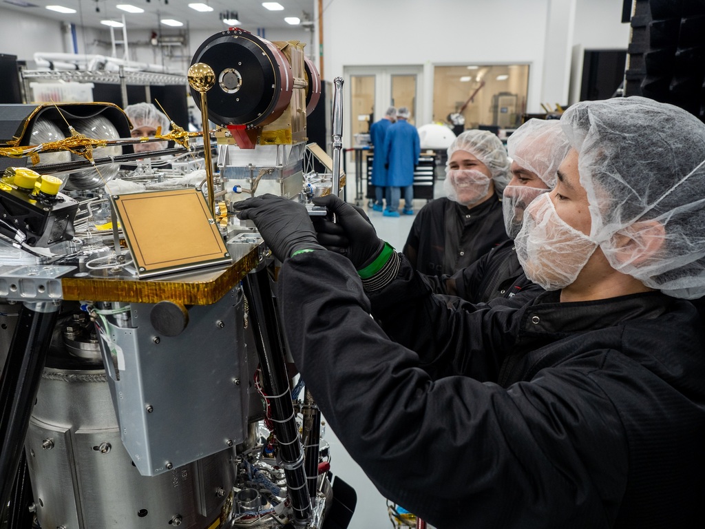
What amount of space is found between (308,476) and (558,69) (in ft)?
23.6

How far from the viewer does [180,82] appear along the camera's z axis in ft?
24.2

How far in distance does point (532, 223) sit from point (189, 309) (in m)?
0.62

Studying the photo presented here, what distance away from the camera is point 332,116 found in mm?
1143

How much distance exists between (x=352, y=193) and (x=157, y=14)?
5.65 metres

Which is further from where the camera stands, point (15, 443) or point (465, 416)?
point (15, 443)

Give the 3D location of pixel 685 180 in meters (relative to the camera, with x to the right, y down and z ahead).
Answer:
(0.48, -0.12, 0.76)

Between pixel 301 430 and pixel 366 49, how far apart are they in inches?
330

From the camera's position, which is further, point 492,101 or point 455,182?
point 492,101

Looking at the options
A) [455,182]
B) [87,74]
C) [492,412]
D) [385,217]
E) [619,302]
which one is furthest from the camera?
[385,217]

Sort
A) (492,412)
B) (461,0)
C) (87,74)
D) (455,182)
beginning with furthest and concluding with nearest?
(461,0), (87,74), (455,182), (492,412)

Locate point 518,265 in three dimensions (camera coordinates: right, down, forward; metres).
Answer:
(0.50, 0.00, 1.58)

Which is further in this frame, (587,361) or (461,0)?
(461,0)

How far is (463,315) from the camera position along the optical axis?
1.19 meters

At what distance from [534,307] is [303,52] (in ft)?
2.74

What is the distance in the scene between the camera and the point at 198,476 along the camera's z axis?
1.07m

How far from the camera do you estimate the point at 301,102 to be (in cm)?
128

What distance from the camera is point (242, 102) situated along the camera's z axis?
1047 millimetres

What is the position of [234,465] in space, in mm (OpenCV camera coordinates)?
(-270, 459, 1210)

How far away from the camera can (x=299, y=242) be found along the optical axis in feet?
2.75

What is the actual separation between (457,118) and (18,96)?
6892 millimetres

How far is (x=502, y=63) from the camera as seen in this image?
8797mm

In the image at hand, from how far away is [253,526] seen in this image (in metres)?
1.31
